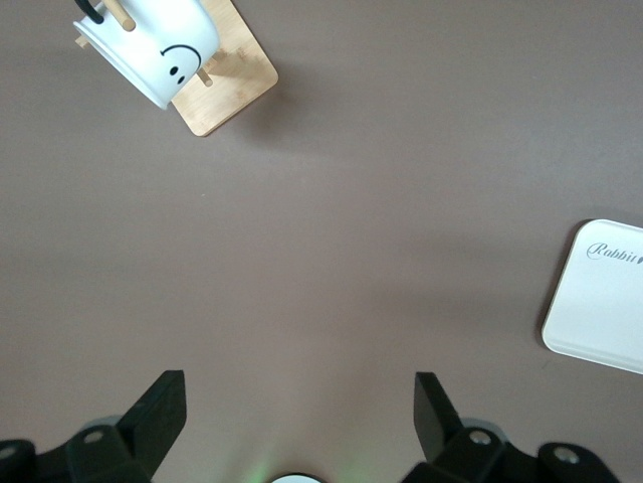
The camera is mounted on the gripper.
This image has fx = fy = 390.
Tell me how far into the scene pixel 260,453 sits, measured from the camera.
about 0.697 metres
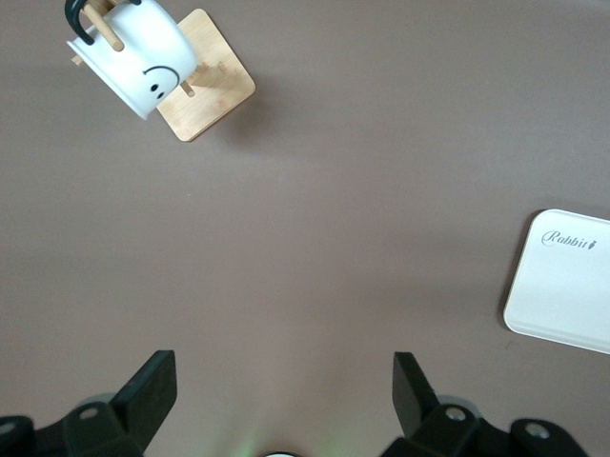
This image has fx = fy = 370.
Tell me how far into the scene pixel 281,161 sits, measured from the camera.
about 0.634 metres
